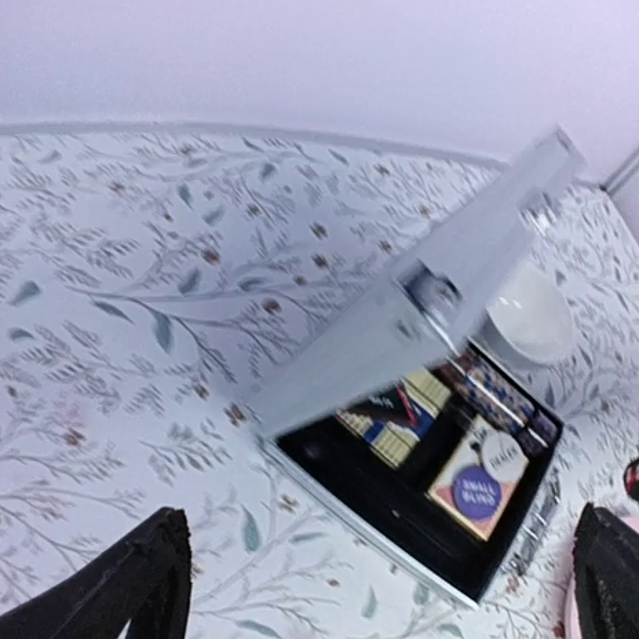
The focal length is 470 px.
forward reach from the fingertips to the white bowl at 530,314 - 37 centimeters
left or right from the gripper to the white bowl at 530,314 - Right
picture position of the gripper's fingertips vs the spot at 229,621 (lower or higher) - Higher
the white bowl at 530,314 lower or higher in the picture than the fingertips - Higher
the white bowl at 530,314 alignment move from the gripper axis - Right 16 centimeters, down 13 centimeters
